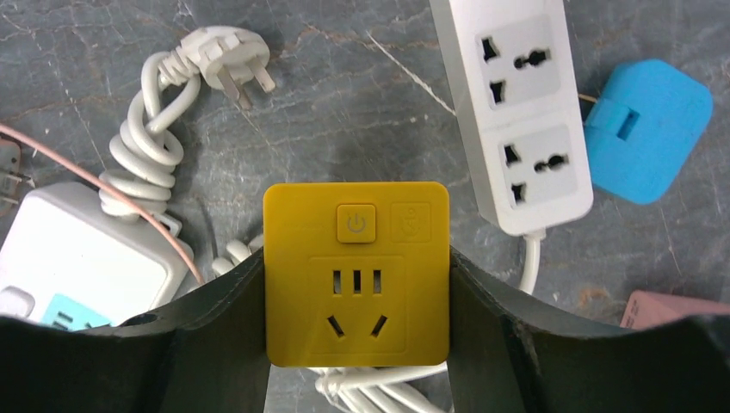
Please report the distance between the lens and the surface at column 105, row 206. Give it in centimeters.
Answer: 18.0 centimeters
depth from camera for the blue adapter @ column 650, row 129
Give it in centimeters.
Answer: 18.5 centimeters
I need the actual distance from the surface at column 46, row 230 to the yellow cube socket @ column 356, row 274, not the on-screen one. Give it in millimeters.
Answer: 163 millimeters
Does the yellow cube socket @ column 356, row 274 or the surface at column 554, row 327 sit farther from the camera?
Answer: The yellow cube socket @ column 356, row 274
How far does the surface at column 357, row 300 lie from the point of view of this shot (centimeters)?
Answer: 11.6 centimeters
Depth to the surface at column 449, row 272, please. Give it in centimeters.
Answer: 11.9 centimeters
